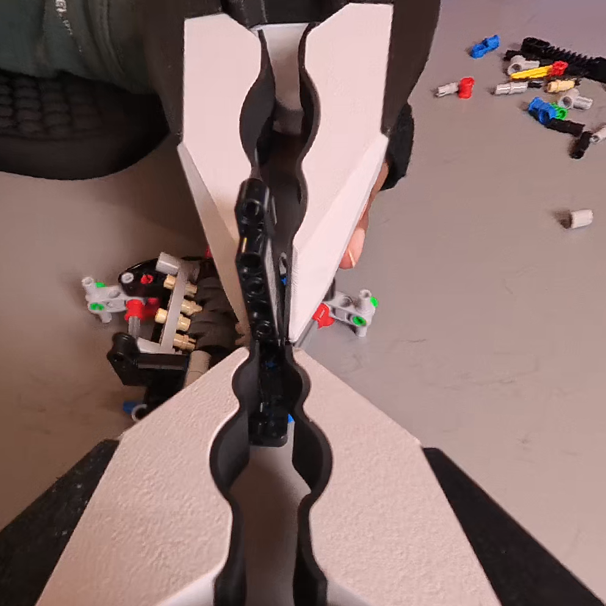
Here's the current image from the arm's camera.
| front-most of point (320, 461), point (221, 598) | point (221, 598) |
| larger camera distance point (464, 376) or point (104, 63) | point (104, 63) |
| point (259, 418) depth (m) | 0.14 |
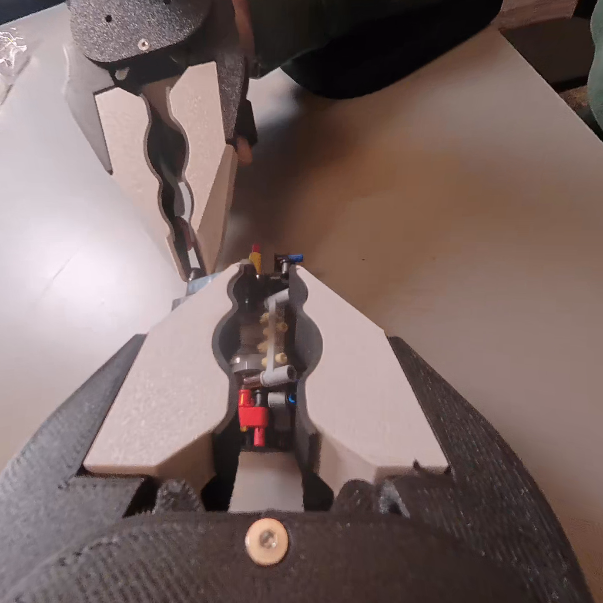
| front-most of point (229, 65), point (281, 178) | point (229, 65) |
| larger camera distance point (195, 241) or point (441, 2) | point (441, 2) |
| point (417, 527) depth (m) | 0.05 |
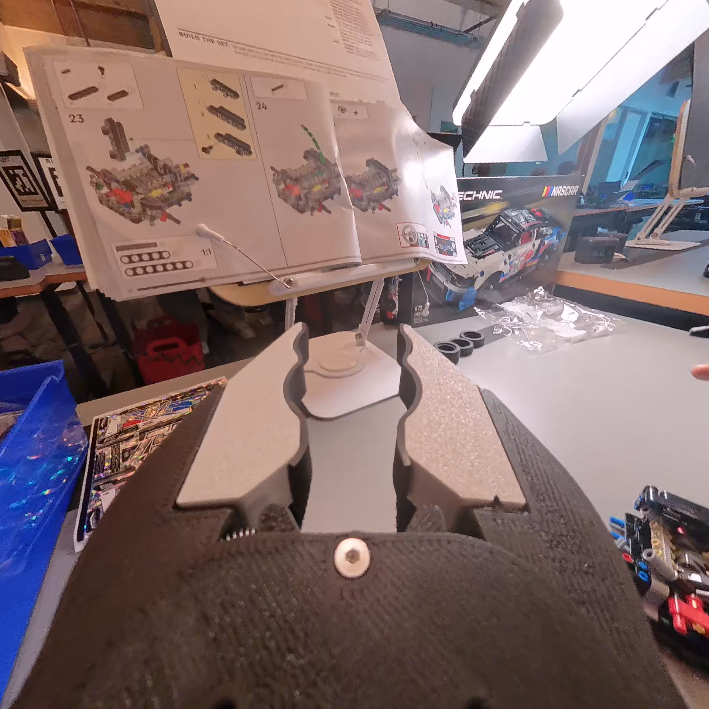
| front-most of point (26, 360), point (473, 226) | point (473, 226) |
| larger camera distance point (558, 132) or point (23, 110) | point (23, 110) |
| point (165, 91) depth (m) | 0.26 |
